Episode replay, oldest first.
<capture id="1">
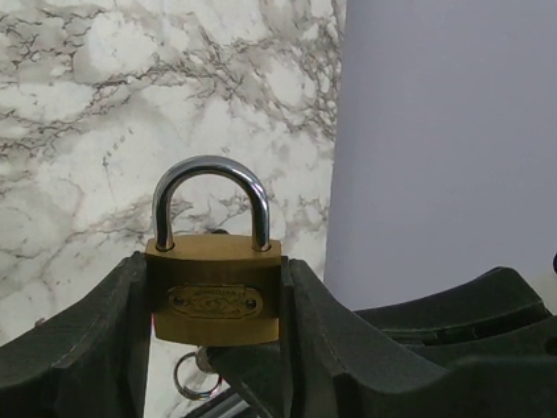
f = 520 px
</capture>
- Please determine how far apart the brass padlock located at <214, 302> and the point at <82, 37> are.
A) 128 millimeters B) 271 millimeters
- B) 271 millimeters
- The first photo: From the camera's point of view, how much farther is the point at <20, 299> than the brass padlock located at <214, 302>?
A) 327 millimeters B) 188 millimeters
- B) 188 millimeters
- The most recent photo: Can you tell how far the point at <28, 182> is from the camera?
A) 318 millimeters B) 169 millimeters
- A) 318 millimeters
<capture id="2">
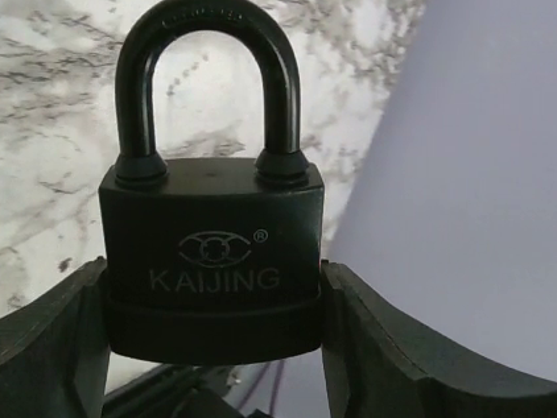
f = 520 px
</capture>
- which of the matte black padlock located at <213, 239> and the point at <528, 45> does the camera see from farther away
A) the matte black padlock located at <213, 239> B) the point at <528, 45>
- B) the point at <528, 45>
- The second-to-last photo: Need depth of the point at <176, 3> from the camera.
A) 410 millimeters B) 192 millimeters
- A) 410 millimeters
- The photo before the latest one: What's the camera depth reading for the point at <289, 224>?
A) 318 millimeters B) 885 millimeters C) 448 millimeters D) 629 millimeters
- D) 629 millimeters
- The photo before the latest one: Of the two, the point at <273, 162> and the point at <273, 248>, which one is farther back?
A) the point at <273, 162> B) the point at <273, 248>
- A) the point at <273, 162>
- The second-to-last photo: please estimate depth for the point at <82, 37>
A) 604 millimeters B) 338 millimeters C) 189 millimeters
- B) 338 millimeters
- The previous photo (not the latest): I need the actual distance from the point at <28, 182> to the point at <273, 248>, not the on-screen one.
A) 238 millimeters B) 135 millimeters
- A) 238 millimeters
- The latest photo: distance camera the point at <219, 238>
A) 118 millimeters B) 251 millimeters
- A) 118 millimeters
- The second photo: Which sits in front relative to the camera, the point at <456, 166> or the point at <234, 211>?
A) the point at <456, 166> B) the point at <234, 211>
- B) the point at <234, 211>
